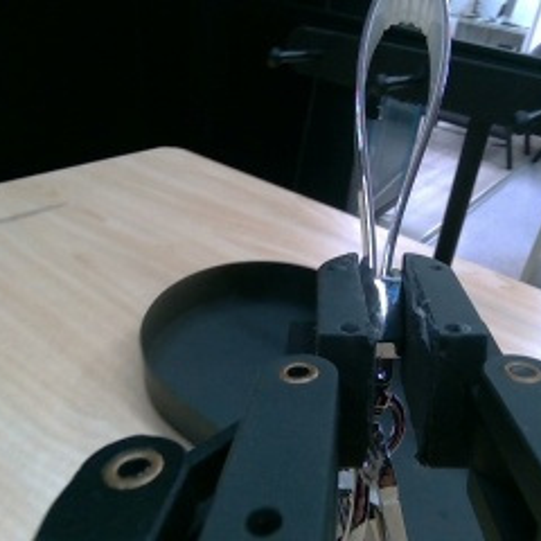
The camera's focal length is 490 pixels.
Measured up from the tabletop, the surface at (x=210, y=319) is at 0 centimetres.
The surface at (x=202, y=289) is 2 centimetres above the tabletop.
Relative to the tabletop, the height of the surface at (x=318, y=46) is 19 centimetres.
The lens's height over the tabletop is 22 centimetres.
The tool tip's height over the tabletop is 16 centimetres.
